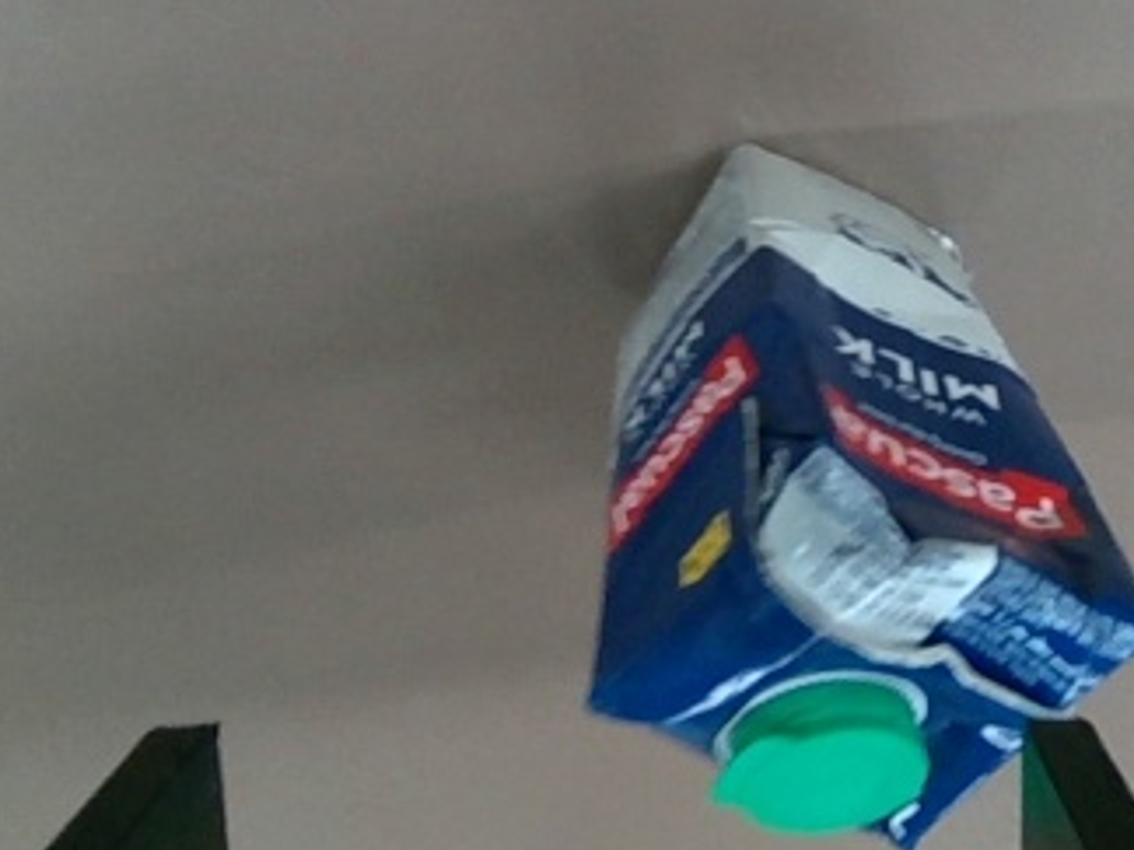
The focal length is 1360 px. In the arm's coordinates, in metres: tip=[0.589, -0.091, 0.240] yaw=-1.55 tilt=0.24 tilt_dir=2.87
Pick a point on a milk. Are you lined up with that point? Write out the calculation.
Milk: at (838, 498)
Spot straight below the gripper: (693, 347)
Gap right in the image ≈ 0.027 m
Gap up in the image ≈ 0.008 m, after correcting for the viewing angle (in raw pixels, the point is below the landing spot)
Image right, in the arm's axes = (cos(yaw), sin(yaw)) = (cos(-1.55), sin(-1.55)) = (0.021, -1.000)
Image up, in the arm's axes = (-sin(yaw), cos(yaw)) = (1.000, 0.021)
Move = gap right × image right + gap up × image up = 0.027 × (0.021, -1.000) + 0.008 × (1.000, 0.021) = (0.009, -0.027) m
Target = tip + move = (0.589, -0.091) + (0.009, -0.027) = (0.598, -0.118) m
Distance to move = √(0.009² + (-0.027)²) = 0.028 m
Lined up (within 0.02 m)? 0.028 ≥ 0.02, so no
